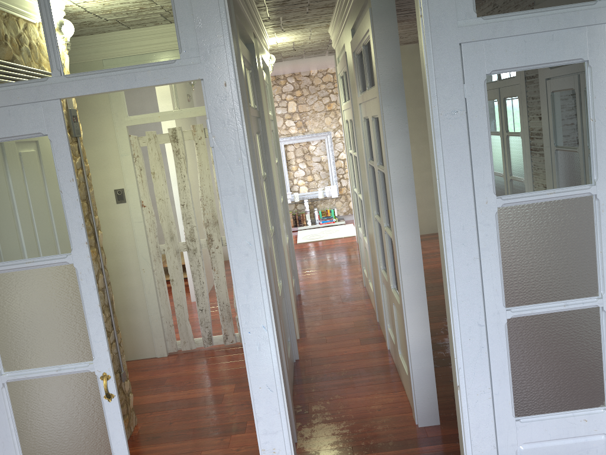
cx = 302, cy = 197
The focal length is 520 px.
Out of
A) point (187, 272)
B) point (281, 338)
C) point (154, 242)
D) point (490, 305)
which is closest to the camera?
point (490, 305)

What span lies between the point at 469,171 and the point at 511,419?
38.9 inches

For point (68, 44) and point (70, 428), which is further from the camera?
point (70, 428)

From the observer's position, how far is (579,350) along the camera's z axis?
2.02 meters

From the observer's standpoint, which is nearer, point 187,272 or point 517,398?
point 517,398

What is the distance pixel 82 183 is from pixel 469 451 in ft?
9.03

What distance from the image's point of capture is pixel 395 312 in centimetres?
381

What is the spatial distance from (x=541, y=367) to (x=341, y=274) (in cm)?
489

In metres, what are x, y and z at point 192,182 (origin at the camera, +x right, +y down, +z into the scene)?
(-1.42, -0.21, 6.74)

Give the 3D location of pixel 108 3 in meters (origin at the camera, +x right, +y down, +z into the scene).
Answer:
(-0.69, -0.68, 1.85)

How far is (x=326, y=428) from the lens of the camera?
11.3ft

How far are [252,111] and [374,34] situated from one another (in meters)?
1.05

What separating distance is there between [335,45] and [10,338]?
4601 mm

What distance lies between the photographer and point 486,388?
2011 millimetres

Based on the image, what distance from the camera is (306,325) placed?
5.27 m

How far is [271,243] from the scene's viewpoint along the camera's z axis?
3862mm

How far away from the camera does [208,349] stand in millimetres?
4994

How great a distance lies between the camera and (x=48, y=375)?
203 centimetres

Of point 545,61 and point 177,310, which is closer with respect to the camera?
point 545,61

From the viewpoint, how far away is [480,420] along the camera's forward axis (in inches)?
79.9

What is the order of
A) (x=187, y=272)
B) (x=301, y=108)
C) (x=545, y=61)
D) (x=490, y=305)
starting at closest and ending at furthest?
(x=545, y=61) < (x=490, y=305) < (x=187, y=272) < (x=301, y=108)

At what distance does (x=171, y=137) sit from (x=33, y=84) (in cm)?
288

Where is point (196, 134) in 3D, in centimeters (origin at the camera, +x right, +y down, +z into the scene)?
(-96, -57, 473)
